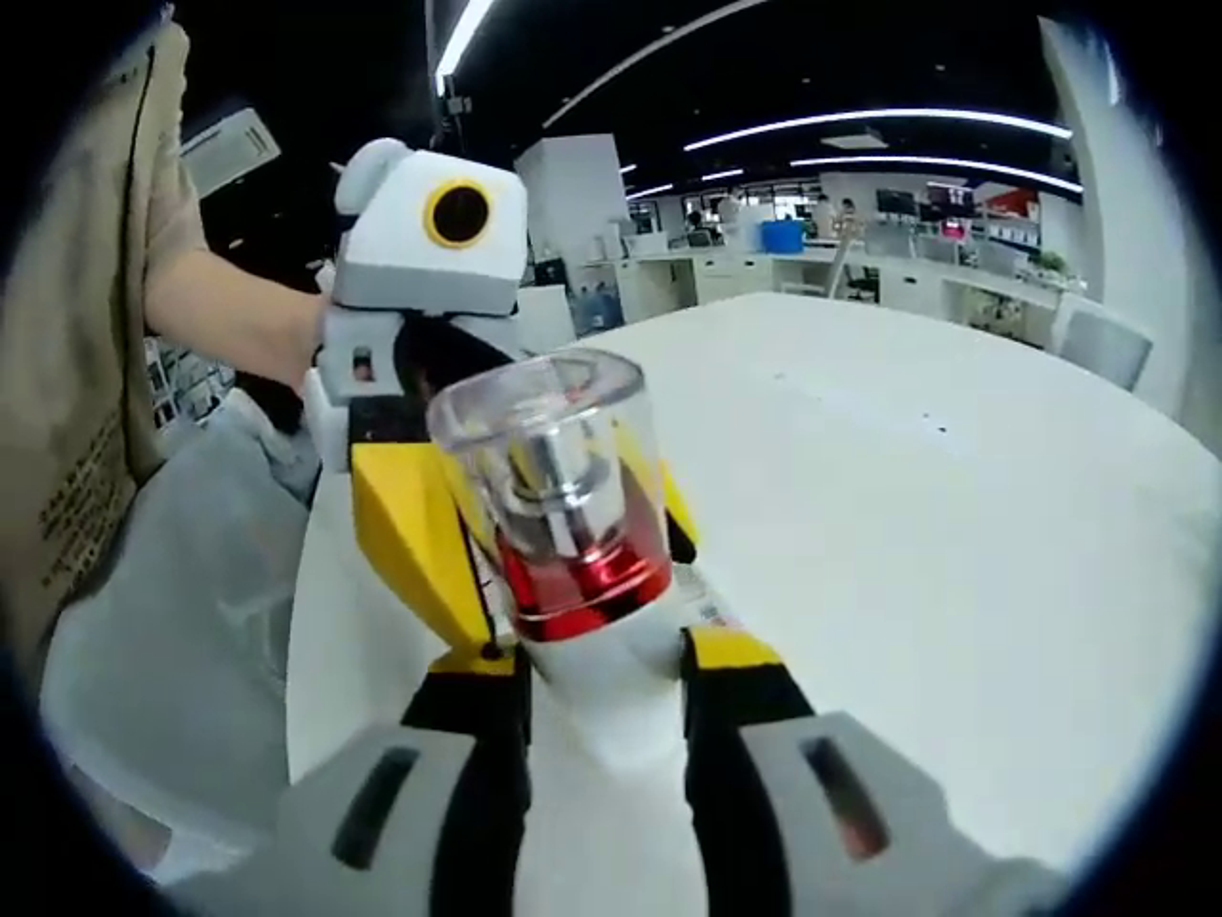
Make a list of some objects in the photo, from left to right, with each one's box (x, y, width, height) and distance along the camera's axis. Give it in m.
white cabinet: [516, 285, 61, 68], 2.199 m
white cabinet: [615, 260, 65, 65], 3.727 m
white cabinet: [693, 254, 82, 50], 2.669 m
blue box: [760, 220, 44, 34], 2.390 m
computer monitor: [876, 189, 42, 29], 3.443 m
white cabinet: [878, 262, 73, 59], 1.502 m

